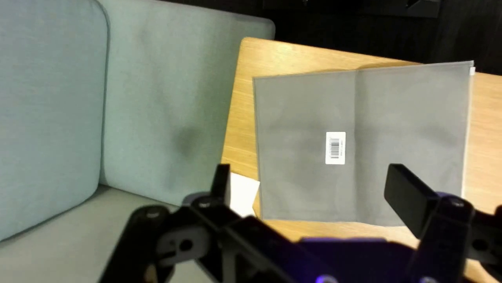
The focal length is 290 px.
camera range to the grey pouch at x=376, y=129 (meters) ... 0.480
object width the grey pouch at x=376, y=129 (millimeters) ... 344
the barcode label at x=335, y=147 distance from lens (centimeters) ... 49.7
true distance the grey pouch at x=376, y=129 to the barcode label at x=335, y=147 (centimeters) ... 7.3
